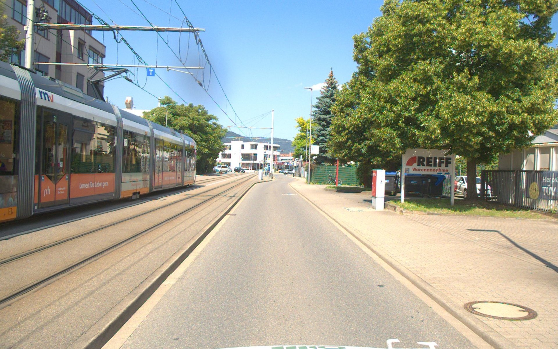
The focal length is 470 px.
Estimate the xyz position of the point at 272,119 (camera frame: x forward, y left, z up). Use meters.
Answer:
(72.45, 1.69, 7.74)

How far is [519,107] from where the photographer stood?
16.3m

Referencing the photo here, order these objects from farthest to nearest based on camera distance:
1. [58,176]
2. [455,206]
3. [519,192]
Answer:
[519,192] → [455,206] → [58,176]

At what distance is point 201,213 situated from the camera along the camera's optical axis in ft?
47.4

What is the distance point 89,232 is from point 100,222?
1.77 metres

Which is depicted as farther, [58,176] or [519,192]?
[519,192]

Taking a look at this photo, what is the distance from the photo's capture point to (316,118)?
56138 millimetres

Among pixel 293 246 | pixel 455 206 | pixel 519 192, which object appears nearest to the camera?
pixel 293 246

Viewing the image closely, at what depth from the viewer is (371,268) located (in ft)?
25.0

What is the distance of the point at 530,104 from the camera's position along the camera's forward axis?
53.0ft

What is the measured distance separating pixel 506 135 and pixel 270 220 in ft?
30.5

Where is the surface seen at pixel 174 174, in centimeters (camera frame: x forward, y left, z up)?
(2564, 594, -17)

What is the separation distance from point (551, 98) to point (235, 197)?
47.3 feet

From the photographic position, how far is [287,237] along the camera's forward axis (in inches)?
426

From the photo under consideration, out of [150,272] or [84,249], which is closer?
[150,272]

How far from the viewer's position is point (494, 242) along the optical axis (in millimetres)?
10280

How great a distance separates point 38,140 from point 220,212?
624cm

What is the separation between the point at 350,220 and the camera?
14132 millimetres

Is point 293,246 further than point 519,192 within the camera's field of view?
No

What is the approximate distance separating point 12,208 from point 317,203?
13399mm

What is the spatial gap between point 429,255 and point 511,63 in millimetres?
11009

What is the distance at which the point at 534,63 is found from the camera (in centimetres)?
1627

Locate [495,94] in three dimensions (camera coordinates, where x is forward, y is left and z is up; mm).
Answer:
(17425, -7860, 2725)
